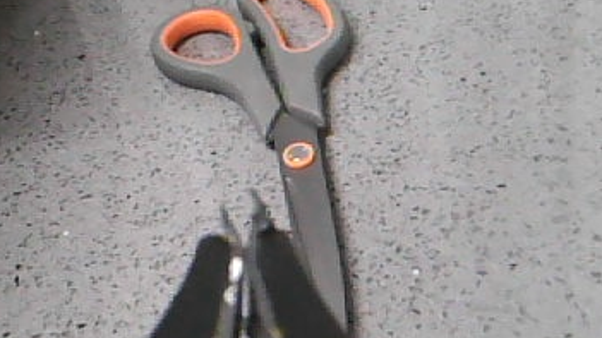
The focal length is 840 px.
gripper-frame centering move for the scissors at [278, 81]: 1.5 cm to the right, 4.5 cm down.
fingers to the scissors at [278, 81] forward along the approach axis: 19.2 cm.
